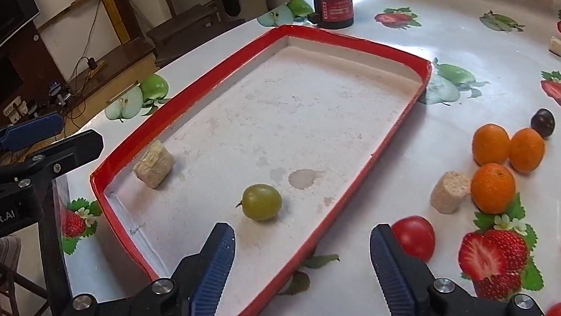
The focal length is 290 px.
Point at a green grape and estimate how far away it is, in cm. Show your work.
Position in the image: (262, 200)
Edge pixels: (242, 196), (280, 208)
Span in pixels = sqrt((280 - 242)^2 + (208 - 196)^2) = 40 px
True span ≈ 2.7 cm
Distance from the camera = focal length * true span / span in pixels = 290 * 2.7 / 40 = 19.6 cm
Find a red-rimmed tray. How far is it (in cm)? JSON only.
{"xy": [302, 111], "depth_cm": 27.7}
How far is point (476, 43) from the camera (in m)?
0.33
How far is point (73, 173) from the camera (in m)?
0.27
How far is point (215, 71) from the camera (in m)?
0.31
